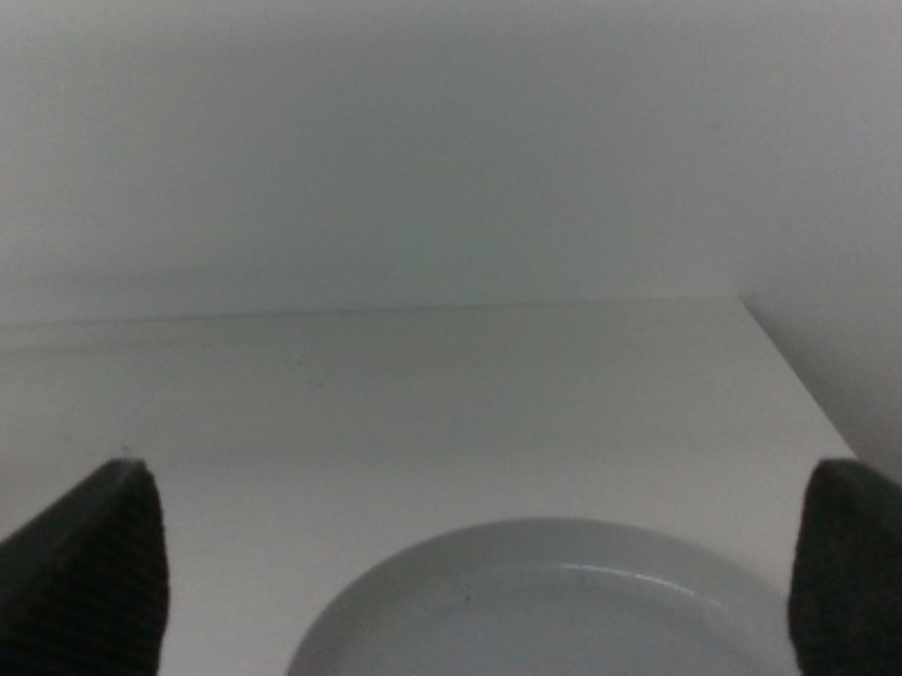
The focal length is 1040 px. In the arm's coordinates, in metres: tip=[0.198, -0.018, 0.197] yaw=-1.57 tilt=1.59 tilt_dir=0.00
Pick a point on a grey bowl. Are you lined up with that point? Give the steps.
Grey bowl: at (541, 608)
Going straight down, the gripper lands: below the picture
Offset right in the picture ≈ 0.031 m
Offset up in the picture ≈ 0.228 m
Picture right, in the arm's axes = (cos(yaw), sin(yaw)) = (cos(-1.57), sin(-1.57)) = (0.001, -1.000)
Picture up, in the arm's axes = (-sin(yaw), cos(yaw)) = (1.000, 0.001)
Move = offset right × picture right + offset up × picture up = 0.031 × (0.001, -1.000) + 0.228 × (1.000, 0.001) = (0.228, -0.031) m
New position = tip + move = (0.198, -0.018) + (0.228, -0.031) = (0.426, -0.049) m
Distance to move = √(0.228² + (-0.031)²) = 0.230 m
Lined up (within 0.02 m)? 0.230 ≥ 0.02, so no
